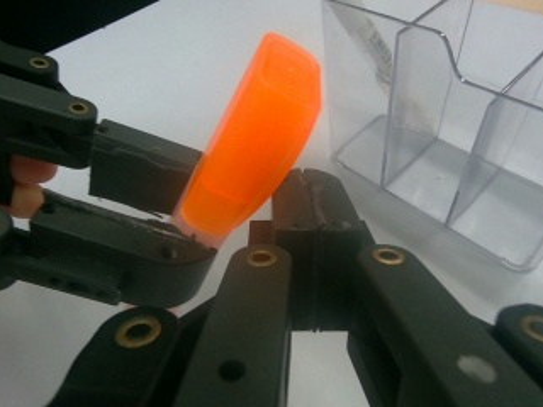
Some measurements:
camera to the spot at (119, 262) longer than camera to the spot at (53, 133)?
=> no
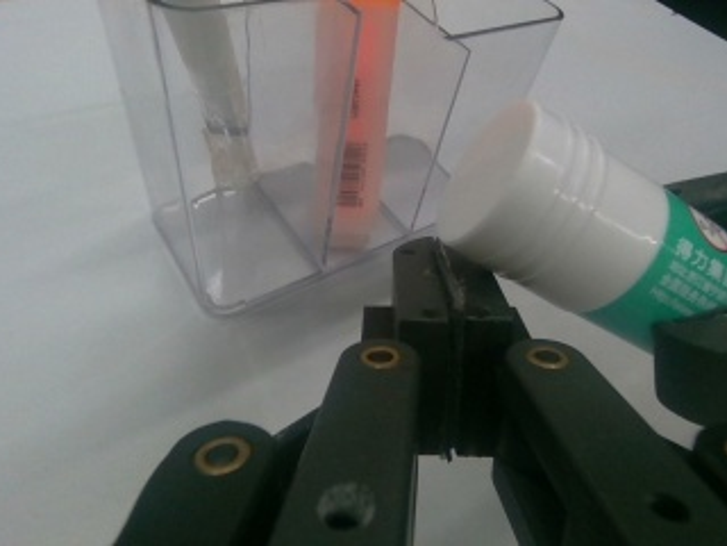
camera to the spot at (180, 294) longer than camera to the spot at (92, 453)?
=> yes
